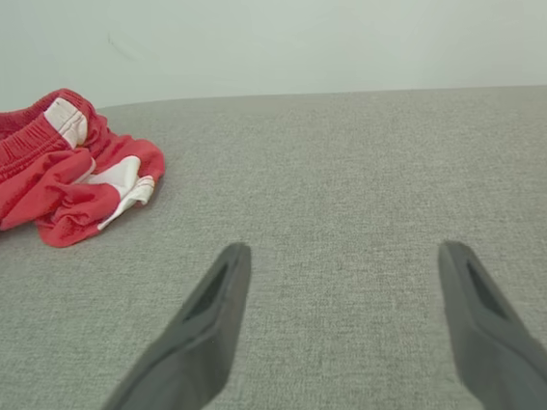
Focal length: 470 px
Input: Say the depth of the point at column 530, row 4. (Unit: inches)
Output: 21.5 inches.
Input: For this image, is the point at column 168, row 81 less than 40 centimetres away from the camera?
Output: No.
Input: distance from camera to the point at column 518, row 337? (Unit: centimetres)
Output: 7.4 centimetres.
